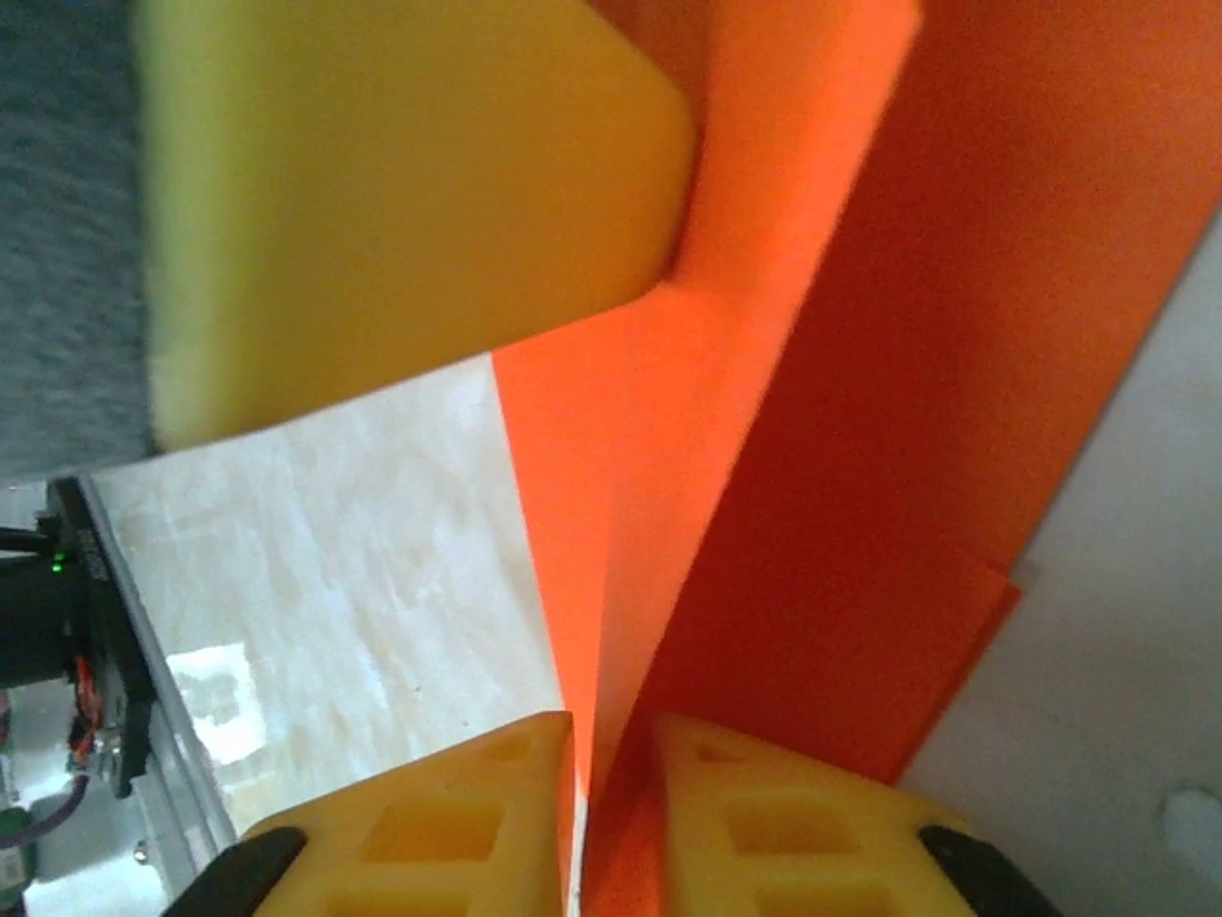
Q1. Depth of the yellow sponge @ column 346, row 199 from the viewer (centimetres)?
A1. 4.0 centimeters.

